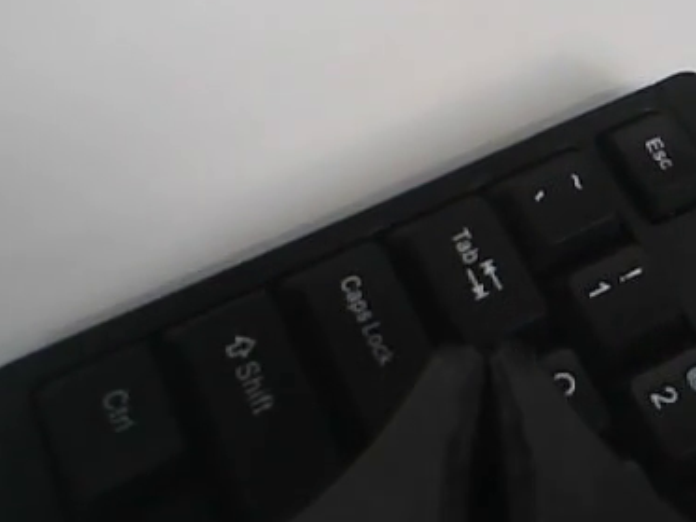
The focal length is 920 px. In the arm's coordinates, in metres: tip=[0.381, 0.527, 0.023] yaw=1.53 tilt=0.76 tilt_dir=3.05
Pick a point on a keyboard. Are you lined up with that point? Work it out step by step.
Keyboard: at (637, 243)
Spot straight below the gripper: (465, 488)
Error right in the image ≈ 0.026 m
Error up in the image ≈ 0.036 m
Image right, in the arm's axes = (cos(yaw), sin(yaw)) = (cos(1.53), sin(1.53)) = (0.041, 0.999)
Image up, in the arm's axes = (-sin(yaw), cos(yaw)) = (-0.999, 0.041)
Move = error right × image right + error up × image up = 0.026 × (0.041, 0.999) + 0.036 × (-0.999, 0.041) = (-0.035, 0.027) m
Goal = tip + move = (0.381, 0.527) + (-0.035, 0.027) = (0.346, 0.554) m
Length of the move = √((-0.035)² + 0.027²) = 0.044 m
Lined up (within 0.02 m)? 0.044 ≥ 0.02, so no
